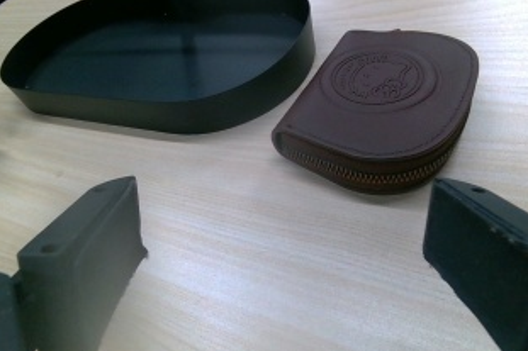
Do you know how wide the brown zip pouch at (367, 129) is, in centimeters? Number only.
8.4

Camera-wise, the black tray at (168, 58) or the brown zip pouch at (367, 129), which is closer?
brown zip pouch

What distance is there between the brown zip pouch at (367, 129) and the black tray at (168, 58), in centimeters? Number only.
20.5

